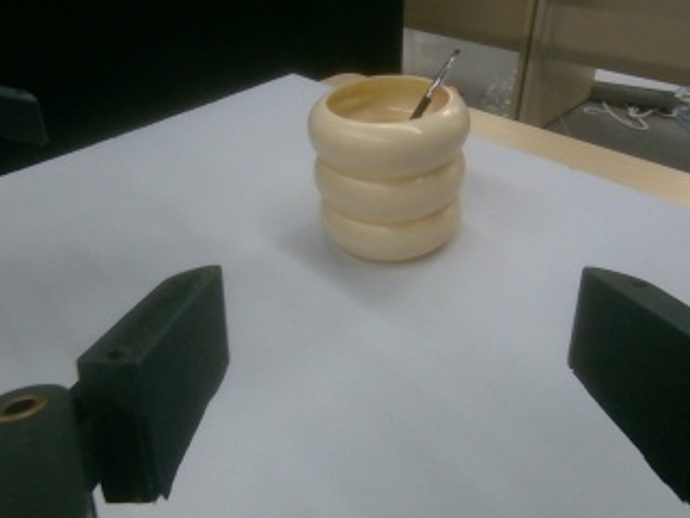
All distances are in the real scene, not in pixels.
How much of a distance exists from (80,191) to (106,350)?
1.385 feet

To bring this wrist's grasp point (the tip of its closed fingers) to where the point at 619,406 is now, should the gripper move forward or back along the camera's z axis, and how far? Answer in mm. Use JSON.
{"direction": "back", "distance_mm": 28}

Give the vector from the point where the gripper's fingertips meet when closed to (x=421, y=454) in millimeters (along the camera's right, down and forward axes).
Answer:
(25, 84, 107)

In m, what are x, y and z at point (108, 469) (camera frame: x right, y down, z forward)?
(-0.034, 0.030, 0.067)

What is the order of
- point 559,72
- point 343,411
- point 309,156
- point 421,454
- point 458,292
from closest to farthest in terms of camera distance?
point 421,454 < point 343,411 < point 458,292 < point 309,156 < point 559,72

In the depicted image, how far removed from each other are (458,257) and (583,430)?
0.450 feet

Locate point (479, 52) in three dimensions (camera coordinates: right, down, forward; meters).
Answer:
(0.773, -1.179, 2.656)

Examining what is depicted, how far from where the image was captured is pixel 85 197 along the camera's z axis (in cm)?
41.8

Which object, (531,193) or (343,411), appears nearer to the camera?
(343,411)

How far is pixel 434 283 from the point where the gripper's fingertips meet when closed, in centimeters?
20.0

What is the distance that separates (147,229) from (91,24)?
32.74 inches

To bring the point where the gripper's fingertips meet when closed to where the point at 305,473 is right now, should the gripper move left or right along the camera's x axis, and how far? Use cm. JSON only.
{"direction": "left", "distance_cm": 3.0}

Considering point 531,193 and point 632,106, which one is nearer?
point 531,193

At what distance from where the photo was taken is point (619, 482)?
0.203m

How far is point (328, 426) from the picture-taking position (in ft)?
0.767

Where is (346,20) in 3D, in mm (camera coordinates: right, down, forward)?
(4, -711, 1393)

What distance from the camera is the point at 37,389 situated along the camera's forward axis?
0.064 metres

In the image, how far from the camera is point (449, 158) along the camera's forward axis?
282 mm

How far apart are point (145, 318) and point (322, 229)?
28.9 centimetres

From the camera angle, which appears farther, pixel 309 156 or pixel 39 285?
pixel 309 156

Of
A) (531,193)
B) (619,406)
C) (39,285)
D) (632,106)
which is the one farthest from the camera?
(632,106)

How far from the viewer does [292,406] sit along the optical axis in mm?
244

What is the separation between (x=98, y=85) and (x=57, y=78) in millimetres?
79

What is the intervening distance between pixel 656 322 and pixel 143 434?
8.1 centimetres

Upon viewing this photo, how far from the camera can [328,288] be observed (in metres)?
0.311

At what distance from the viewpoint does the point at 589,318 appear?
0.092 meters

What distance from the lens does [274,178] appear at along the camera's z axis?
42.7 cm
